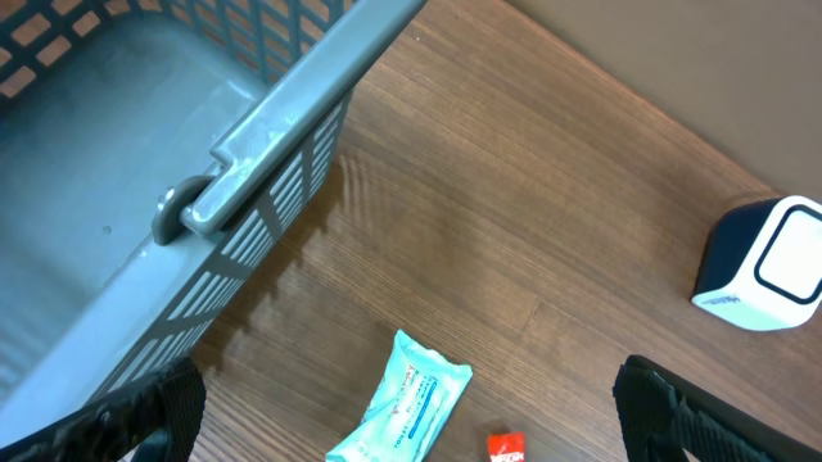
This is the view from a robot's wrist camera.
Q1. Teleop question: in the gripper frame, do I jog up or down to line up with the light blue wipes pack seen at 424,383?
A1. down

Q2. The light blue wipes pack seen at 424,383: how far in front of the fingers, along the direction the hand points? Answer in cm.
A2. 19.5

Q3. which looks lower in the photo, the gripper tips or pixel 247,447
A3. pixel 247,447

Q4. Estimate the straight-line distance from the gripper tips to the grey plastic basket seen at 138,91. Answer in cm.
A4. 38.8

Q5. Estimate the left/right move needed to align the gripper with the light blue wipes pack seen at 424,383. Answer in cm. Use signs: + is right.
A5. 1.2

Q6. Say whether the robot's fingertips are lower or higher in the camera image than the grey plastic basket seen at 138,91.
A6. lower

